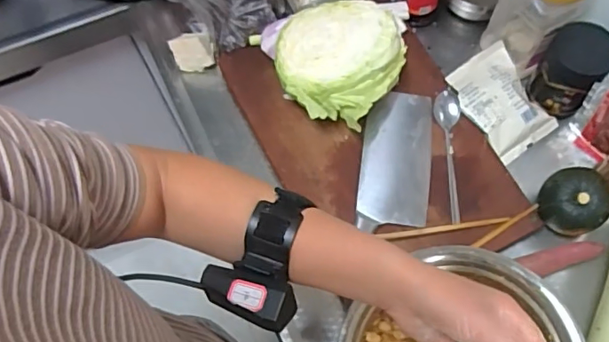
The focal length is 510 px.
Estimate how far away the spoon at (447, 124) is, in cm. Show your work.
Edges: (451, 88), (451, 223)
Real span parallel to the image plane ≈ 17.2 cm
Span in pixels = 223 - 88 = 135 px
Depth = focal length × real span / span in pixels = 510 × 17.2 / 135 = 65.0 cm
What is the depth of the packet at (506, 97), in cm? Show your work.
Edges: (470, 58), (530, 147)
Real span parallel to the image plane ≈ 14.6 cm
Span in pixels = √((530 - 470)² + (147 - 58)²) = 107 px
Depth = focal length × real span / span in pixels = 510 × 14.6 / 107 = 69.6 cm
